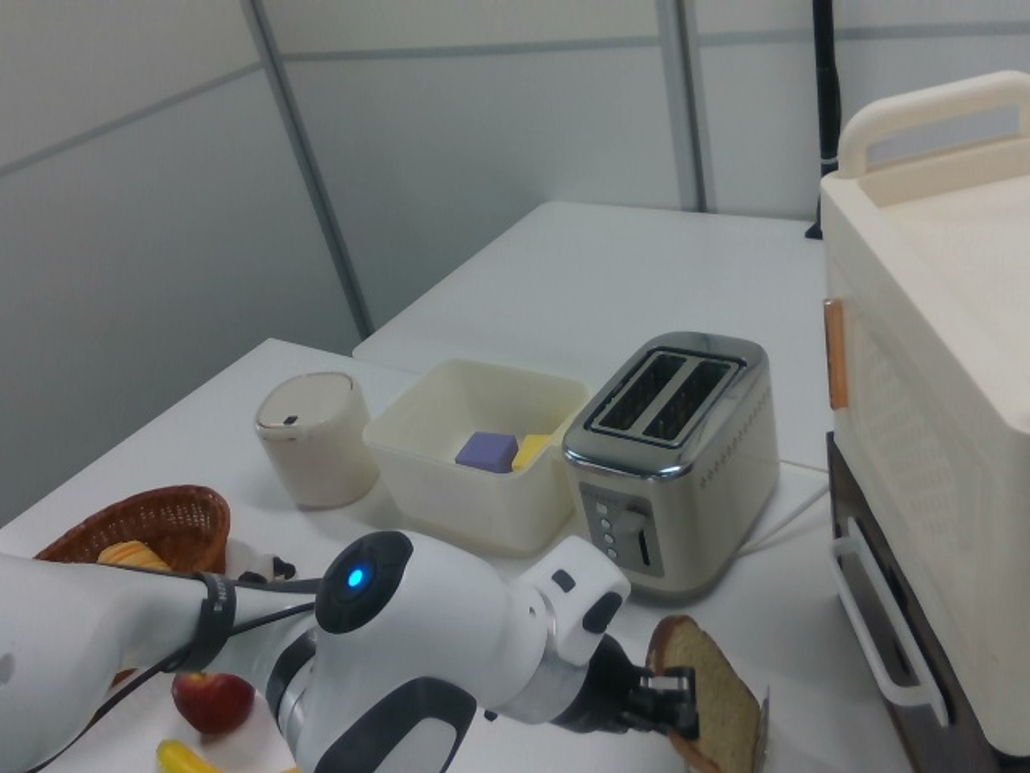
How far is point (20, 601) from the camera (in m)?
0.470
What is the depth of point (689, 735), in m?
0.791
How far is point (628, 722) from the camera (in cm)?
76.2
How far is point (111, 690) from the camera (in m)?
0.508
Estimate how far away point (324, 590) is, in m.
0.606
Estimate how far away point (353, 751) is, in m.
0.585
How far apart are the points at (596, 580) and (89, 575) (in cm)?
31.8
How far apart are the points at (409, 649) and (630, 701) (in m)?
0.221
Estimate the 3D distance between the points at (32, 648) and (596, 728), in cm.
39.3
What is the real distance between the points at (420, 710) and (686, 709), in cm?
23.8
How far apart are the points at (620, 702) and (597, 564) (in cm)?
10.8
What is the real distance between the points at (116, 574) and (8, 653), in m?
0.111
